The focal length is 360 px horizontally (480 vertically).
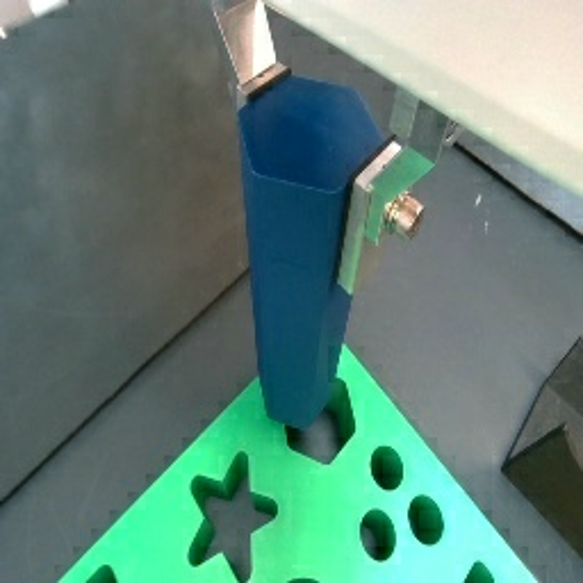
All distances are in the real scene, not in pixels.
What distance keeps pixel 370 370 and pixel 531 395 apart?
0.14m

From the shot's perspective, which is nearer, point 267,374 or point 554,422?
point 267,374

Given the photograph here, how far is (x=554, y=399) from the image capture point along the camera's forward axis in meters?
0.31

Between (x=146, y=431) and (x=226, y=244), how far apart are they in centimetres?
14.4

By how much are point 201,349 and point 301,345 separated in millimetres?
185

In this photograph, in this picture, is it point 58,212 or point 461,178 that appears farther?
point 461,178

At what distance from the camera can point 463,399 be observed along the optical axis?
311 millimetres

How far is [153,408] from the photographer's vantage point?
11.91 inches

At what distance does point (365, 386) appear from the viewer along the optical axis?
262mm

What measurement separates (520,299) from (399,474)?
216 millimetres

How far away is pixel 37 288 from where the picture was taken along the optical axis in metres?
0.27

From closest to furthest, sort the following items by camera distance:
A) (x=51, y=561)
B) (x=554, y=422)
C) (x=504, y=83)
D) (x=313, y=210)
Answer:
(x=504, y=83)
(x=313, y=210)
(x=51, y=561)
(x=554, y=422)

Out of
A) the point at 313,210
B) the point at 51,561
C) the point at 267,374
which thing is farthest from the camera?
the point at 51,561

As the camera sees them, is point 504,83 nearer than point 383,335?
Yes

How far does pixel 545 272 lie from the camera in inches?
14.69

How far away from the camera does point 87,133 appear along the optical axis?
0.28m

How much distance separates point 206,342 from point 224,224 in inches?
3.39

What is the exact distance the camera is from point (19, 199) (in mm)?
257

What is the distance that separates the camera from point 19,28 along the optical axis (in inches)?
9.92

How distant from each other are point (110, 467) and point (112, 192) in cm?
16.6

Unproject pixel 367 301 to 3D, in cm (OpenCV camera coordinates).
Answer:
(8.2, 0.6, 35.3)

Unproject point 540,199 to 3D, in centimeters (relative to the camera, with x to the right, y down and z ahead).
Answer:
(30.1, -8.3, 41.4)

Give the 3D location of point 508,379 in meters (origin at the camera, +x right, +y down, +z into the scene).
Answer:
(0.203, 0.058, 0.320)
